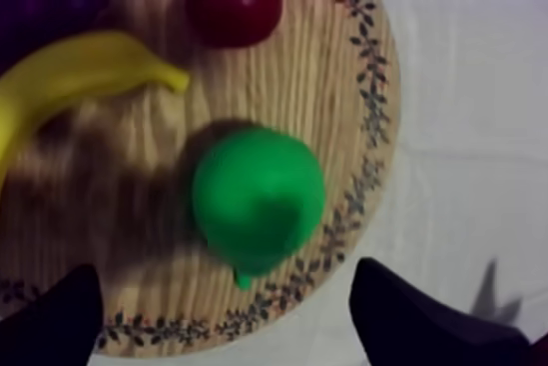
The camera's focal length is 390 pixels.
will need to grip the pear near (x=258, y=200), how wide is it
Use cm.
around 7 cm
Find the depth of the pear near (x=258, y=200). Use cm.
around 18 cm
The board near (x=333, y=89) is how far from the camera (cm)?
around 23 cm
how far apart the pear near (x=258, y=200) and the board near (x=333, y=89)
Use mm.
around 104 mm
